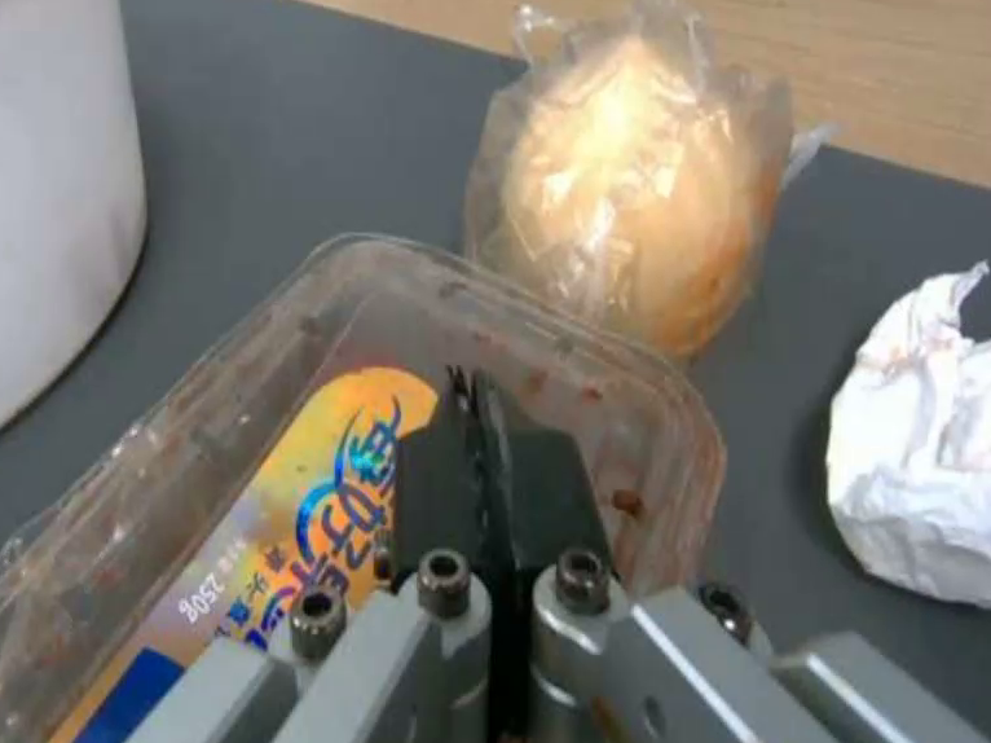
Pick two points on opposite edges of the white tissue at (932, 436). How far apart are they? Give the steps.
Physical span ≈ 7.4 cm
Endpoints: (932, 278), (932, 596)
Span in the image = 596 - 278 = 318 px
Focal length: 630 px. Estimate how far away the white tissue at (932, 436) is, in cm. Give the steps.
Depth = focal length · physical span / span in the image = 630 · 7.4 / 318 = 14.7 cm
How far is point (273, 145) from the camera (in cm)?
27.7
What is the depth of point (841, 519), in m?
0.144
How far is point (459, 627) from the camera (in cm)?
9.4
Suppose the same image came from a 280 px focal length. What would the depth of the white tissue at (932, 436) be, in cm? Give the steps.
Depth = focal length · physical span / span in the image = 280 · 7.4 / 318 = 6.5 cm
